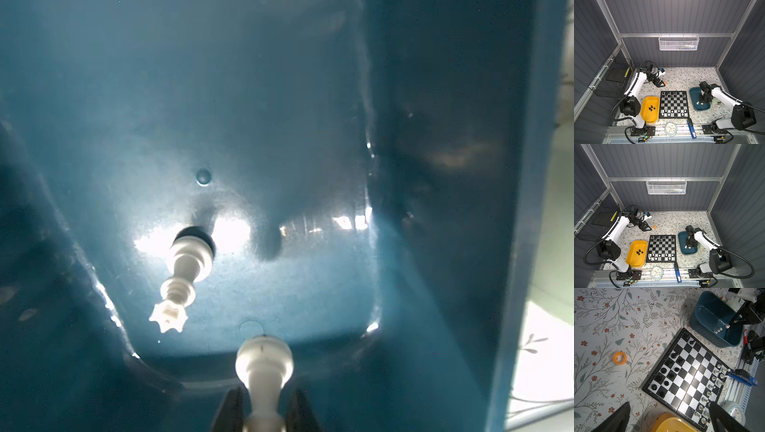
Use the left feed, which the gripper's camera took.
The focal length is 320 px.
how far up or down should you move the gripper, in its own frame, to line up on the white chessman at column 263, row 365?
4 mm up

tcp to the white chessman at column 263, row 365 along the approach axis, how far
12 mm

